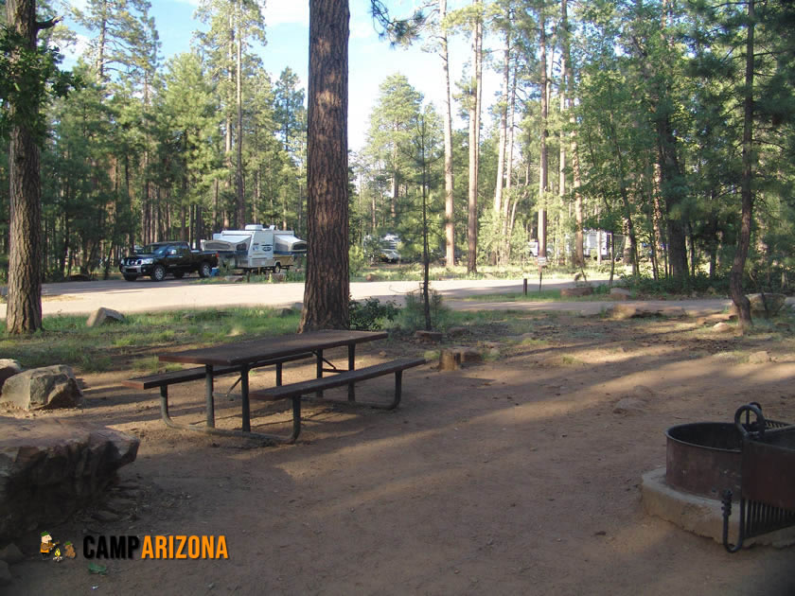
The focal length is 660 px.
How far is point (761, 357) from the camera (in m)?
8.438
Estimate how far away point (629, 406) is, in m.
6.301
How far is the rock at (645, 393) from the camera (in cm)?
683.6
